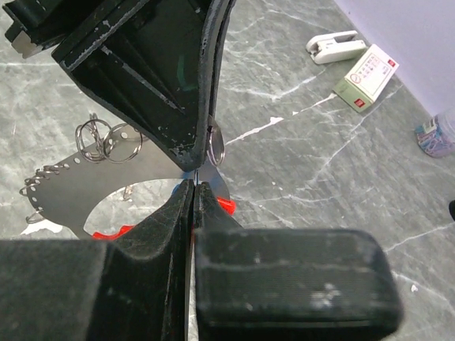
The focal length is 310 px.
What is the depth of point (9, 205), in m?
0.282
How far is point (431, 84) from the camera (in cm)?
53.2
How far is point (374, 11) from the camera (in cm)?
56.6
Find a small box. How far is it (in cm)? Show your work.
Position in the image: (362, 84)
Opposite edges: (354, 67), (381, 91)
Span in pixels = sqrt((381 - 354)^2 + (91 - 67)^2) = 36 px
Physical span: about 5.3 cm
Distance from the camera = focal length * physical span / span in pixels = 310 * 5.3 / 36 = 45.6 cm
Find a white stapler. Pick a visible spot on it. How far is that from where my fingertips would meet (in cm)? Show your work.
Where the fingertips would meet: pixel (201, 184), depth: about 14.9 cm
White stapler: pixel (329, 48), depth: about 47.7 cm
Forward = object depth - fingertip depth = 47.7 - 14.9 = 32.8 cm
Right of the fingertips: about 19.1 cm
Down from the fingertips: about -17.3 cm
Total distance = sqrt(forward^2 + right^2 + down^2) = sqrt(32.8^2 + 19.1^2 + (-17.3)^2) = 41.7 cm
